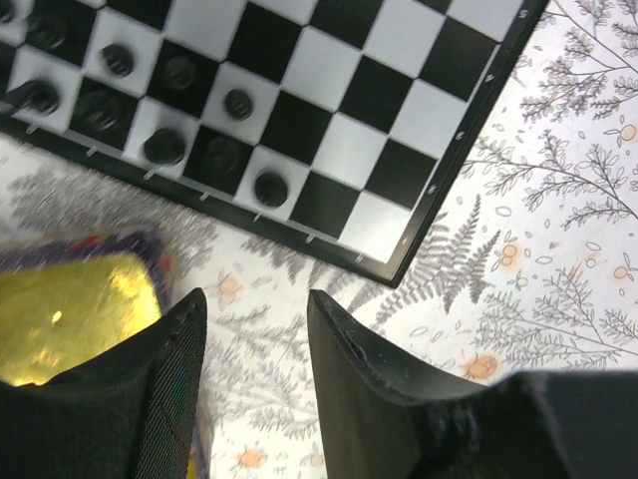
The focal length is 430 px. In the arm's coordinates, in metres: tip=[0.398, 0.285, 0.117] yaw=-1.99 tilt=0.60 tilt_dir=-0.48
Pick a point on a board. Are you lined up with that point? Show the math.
Board: pixel (289, 114)
Going straight down, the gripper lands at: (253, 229)
Error right in the image ≈ 0.020 m
Error up in the image ≈ 0.061 m
Image right, in the arm's axes = (cos(yaw), sin(yaw)) = (cos(-1.99), sin(-1.99)) = (-0.407, -0.913)
Image up, in the arm's axes = (-sin(yaw), cos(yaw)) = (0.913, -0.407)
Move = error right × image right + error up × image up = 0.020 × (-0.407, -0.913) + 0.061 × (0.913, -0.407) = (0.048, -0.043) m
Goal = tip + move = (0.398, 0.285) + (0.048, -0.043) = (0.446, 0.242) m
Length of the move = √(0.048² + (-0.043)²) = 0.064 m
Lined up (within 0.02 m)? 0.064 ≥ 0.02, so no
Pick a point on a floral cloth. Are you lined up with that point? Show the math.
Floral cloth: pixel (539, 288)
Going straight down, the gripper lands at: (253, 229)
Error right in the image ≈ 0.187 m
Error up in the image ≈ -0.048 m
Image right, in the arm's axes = (cos(yaw), sin(yaw)) = (cos(-1.99), sin(-1.99)) = (-0.407, -0.913)
Image up, in the arm's axes = (-sin(yaw), cos(yaw)) = (0.913, -0.407)
Move = error right × image right + error up × image up = 0.187 × (-0.407, -0.913) + (-0.048) × (0.913, -0.407) = (-0.120, -0.151) m
Goal = tip + move = (0.398, 0.285) + (-0.120, -0.151) = (0.278, 0.134) m
Length of the move = √((-0.120)² + (-0.151)²) = 0.193 m
Lined up (within 0.02 m)? 0.193 ≥ 0.02, so no
